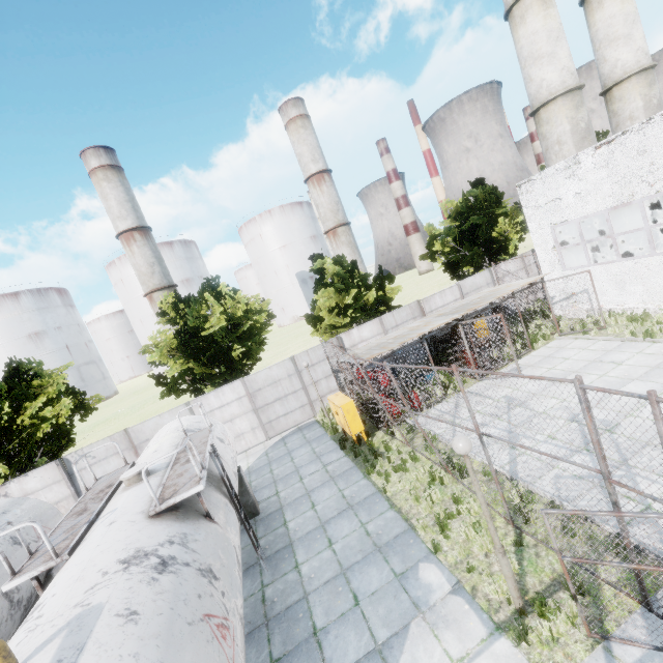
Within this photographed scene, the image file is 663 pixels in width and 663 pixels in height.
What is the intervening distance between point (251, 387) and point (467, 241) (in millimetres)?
19041

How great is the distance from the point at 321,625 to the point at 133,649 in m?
4.90

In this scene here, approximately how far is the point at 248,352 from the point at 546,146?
923 inches

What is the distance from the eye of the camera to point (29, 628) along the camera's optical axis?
3.99m

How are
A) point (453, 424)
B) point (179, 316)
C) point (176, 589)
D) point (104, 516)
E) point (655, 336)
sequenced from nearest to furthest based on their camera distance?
point (176, 589) < point (104, 516) < point (453, 424) < point (655, 336) < point (179, 316)

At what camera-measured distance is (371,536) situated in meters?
8.83

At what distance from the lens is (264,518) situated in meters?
11.4

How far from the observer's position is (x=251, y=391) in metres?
17.8

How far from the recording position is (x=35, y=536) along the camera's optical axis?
986 centimetres

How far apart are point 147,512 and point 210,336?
586 inches

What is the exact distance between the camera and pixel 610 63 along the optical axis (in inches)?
891

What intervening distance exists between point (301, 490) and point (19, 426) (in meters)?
13.7

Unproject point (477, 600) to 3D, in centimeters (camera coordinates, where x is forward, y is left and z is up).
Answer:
(630, -277, -511)

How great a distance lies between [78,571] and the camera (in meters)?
4.74

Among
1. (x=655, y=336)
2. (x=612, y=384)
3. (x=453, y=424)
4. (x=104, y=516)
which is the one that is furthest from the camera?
(x=655, y=336)

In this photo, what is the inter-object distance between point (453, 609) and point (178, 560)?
5.15 metres

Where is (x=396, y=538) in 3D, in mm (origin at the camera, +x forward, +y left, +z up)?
(8445, -1649, -5265)

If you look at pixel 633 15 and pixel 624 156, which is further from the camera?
pixel 633 15

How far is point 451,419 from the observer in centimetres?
1301

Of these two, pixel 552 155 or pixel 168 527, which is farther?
pixel 552 155

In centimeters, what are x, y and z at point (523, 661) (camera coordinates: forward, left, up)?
(520, -301, -517)

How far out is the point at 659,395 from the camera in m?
9.80
